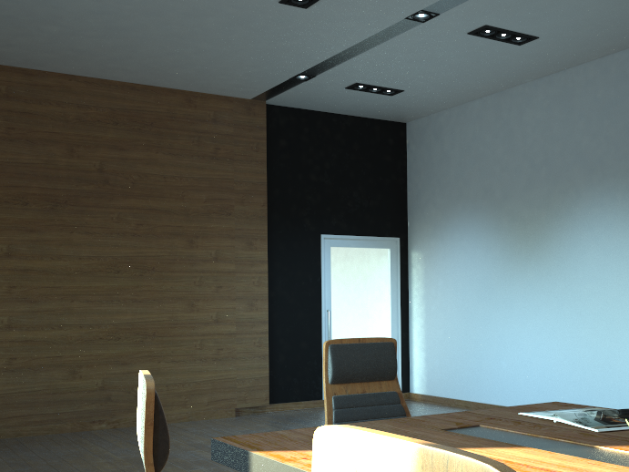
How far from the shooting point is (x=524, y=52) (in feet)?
25.9

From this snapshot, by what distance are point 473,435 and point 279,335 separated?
6.92m

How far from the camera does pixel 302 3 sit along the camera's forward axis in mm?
6661

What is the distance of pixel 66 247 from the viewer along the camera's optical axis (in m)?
8.52

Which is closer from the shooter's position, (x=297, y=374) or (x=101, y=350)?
(x=101, y=350)

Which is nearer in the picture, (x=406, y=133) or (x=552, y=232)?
(x=552, y=232)

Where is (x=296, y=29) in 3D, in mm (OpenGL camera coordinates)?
(-154, 1813, -7288)

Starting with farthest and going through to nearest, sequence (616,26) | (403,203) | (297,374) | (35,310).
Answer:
(403,203) → (297,374) → (35,310) → (616,26)

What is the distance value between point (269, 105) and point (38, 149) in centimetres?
279

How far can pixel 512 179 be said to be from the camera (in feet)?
29.8

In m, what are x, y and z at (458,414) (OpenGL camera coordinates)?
(0.63, -0.78, -3.45)

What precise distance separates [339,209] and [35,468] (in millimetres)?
5096

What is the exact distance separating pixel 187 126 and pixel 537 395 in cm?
491

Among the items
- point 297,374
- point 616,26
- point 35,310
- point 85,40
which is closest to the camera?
point 616,26

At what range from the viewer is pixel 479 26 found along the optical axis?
23.6 ft

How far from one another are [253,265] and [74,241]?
2.05 meters

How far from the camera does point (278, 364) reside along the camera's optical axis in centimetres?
970

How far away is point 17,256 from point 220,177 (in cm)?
239

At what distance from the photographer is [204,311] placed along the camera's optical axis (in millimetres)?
9197

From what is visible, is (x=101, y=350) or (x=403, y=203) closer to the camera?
(x=101, y=350)

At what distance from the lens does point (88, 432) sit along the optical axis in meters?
8.34

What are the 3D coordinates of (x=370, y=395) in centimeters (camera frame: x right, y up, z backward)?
(27, -75, -376)

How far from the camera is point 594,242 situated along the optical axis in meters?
7.99
